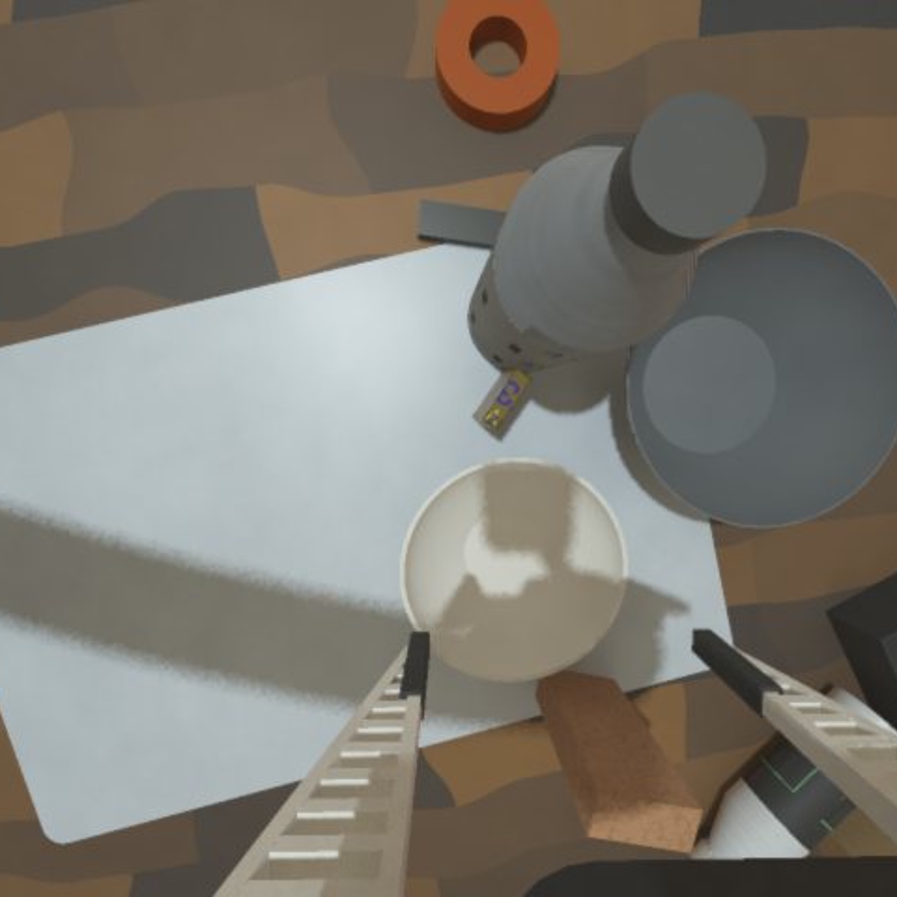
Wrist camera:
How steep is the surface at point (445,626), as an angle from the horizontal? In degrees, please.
50 deg
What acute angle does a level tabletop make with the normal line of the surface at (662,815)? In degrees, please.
88 deg
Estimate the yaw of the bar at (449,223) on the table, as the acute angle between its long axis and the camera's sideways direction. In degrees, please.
7 deg
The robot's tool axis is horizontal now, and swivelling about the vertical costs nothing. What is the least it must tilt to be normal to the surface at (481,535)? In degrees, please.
88 deg
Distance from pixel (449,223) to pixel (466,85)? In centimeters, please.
7.2 centimeters
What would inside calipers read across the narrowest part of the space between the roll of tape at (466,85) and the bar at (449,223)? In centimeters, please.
4.8 centimeters
